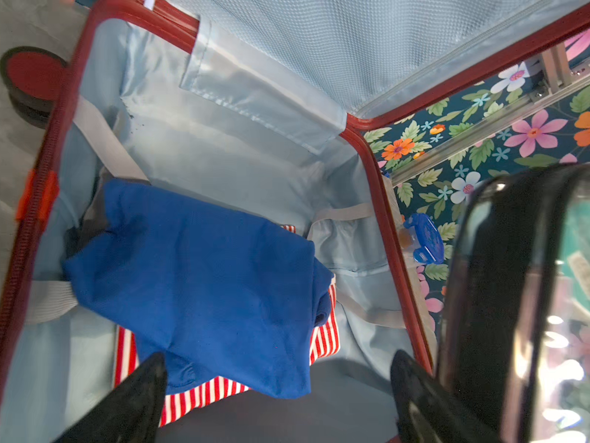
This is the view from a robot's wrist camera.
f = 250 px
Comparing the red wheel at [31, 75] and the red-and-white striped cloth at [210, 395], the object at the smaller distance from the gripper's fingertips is the red-and-white striped cloth.
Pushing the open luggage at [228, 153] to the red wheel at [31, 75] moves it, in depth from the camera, closer
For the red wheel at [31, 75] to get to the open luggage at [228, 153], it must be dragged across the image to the right.
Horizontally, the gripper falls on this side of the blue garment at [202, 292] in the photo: right
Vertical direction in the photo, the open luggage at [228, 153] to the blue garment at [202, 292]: down.
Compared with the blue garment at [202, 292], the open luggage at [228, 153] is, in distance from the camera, farther.
